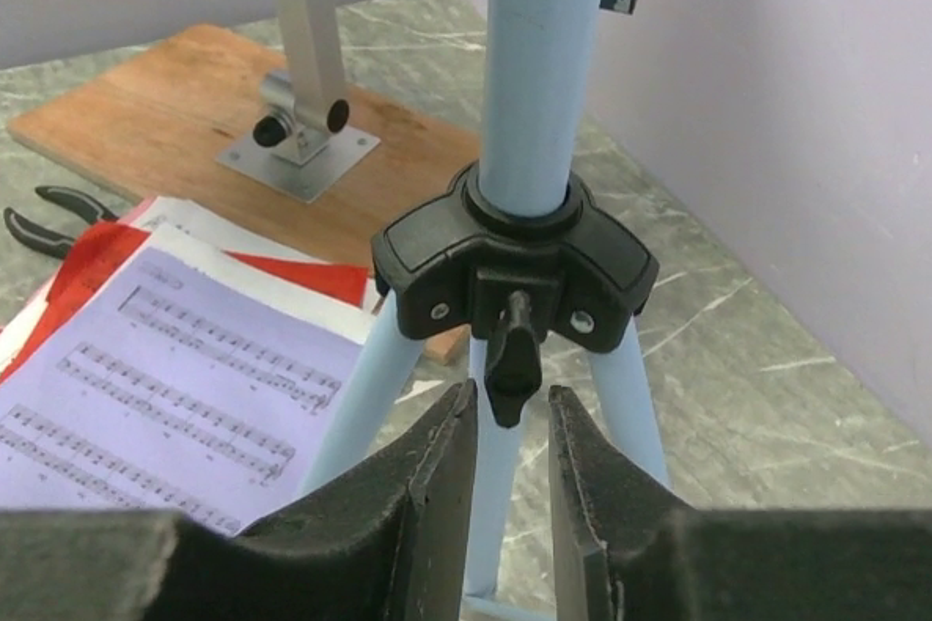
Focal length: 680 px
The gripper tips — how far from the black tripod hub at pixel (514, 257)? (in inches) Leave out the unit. 1.2
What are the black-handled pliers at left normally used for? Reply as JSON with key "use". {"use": "gripping or cutting things"}
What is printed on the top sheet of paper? Lines of musical notation
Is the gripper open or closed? The gripper is open, with a gap between its fingers.
